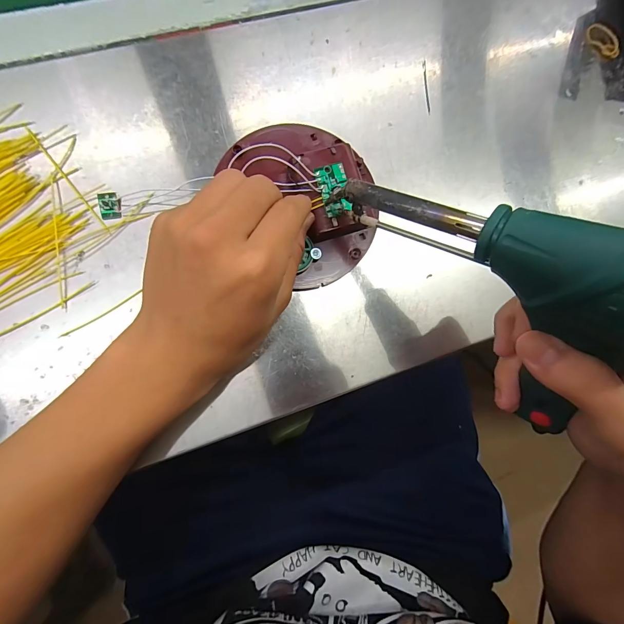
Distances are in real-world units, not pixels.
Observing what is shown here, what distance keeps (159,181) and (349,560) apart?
34.8 centimetres

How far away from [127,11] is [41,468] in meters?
0.31

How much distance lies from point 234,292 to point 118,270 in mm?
123

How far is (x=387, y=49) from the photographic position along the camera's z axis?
262mm

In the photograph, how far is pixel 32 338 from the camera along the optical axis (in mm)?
207

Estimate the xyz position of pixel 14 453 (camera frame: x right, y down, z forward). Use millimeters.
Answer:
(-151, 72, 163)

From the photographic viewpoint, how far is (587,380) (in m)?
0.14

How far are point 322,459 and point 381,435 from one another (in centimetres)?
6.8

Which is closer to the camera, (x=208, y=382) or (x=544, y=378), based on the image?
(x=544, y=378)

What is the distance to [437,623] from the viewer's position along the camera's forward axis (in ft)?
0.80

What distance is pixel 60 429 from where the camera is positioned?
0.17m

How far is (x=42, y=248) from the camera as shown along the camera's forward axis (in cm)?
21.2

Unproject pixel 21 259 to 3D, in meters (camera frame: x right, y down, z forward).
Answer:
(-0.192, -0.034, 0.211)

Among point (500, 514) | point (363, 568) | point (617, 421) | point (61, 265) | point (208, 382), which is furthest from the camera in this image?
point (500, 514)

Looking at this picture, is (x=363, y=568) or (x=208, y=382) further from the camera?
(x=363, y=568)

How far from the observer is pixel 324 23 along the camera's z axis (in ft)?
0.85

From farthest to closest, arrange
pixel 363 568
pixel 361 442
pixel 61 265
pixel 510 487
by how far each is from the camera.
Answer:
1. pixel 510 487
2. pixel 361 442
3. pixel 363 568
4. pixel 61 265

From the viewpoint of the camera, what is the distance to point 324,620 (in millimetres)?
249

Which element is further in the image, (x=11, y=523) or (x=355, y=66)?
(x=355, y=66)

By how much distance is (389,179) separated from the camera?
0.25m

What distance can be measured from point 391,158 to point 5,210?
0.27m

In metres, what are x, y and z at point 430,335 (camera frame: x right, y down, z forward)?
(0.108, 0.022, 0.291)

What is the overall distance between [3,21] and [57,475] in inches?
11.88
